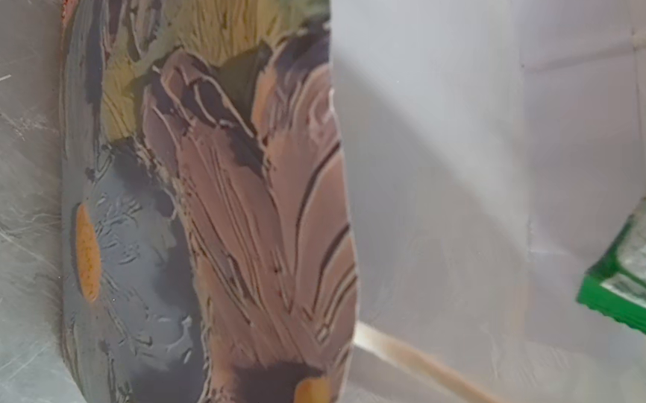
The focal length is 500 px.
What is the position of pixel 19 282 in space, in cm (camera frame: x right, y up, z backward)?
(-17.3, -4.3, -28.3)

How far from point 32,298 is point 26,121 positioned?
9.6cm

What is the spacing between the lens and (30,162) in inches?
11.27

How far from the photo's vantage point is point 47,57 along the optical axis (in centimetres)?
29.1

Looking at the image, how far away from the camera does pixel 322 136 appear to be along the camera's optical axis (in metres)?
0.086

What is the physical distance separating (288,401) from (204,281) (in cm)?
3.8

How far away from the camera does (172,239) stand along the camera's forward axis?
0.138 meters

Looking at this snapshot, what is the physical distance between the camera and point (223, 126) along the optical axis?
110 millimetres

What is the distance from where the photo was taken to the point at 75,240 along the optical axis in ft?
0.792

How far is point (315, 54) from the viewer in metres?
0.085

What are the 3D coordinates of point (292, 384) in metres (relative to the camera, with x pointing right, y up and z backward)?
(-0.006, -0.034, -0.101)

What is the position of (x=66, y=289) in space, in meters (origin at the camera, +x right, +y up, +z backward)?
(-0.140, -0.044, -0.272)

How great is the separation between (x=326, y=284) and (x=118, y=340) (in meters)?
0.127

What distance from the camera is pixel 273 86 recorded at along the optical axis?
3.71 inches

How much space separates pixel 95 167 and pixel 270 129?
13.1 cm

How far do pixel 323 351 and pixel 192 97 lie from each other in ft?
0.214

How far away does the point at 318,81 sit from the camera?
0.281 ft

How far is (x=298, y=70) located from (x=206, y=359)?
77 millimetres
